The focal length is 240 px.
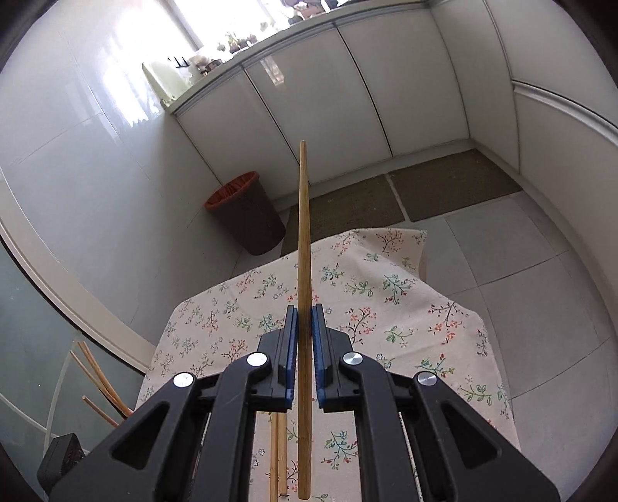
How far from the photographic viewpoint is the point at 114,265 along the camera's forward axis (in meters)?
0.533

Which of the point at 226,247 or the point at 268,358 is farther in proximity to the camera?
the point at 226,247

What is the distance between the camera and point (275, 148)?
967 millimetres

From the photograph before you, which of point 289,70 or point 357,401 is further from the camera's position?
point 289,70

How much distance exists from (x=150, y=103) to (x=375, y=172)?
1.087 metres

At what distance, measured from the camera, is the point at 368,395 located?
0.197 feet

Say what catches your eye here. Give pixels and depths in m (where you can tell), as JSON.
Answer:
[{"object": "orange liner", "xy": [233, 189]}, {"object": "white cabinets", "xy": [347, 96], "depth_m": 0.775}, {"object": "single bamboo chopstick", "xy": [303, 239], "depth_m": 0.143}]

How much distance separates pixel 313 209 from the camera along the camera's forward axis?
1.090 meters

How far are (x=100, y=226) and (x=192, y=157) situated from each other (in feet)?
1.939

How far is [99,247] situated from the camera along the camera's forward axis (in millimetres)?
490

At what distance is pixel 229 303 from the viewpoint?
440 millimetres

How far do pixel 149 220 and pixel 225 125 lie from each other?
531 mm

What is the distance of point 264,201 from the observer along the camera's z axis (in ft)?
3.091

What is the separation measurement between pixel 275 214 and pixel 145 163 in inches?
23.32

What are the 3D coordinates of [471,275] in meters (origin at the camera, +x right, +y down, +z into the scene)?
(0.438, 0.051, 0.511)

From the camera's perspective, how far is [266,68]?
2.338ft

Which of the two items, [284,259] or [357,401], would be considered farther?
[284,259]

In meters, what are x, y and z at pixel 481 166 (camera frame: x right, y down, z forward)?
(0.750, -0.380, 0.750)
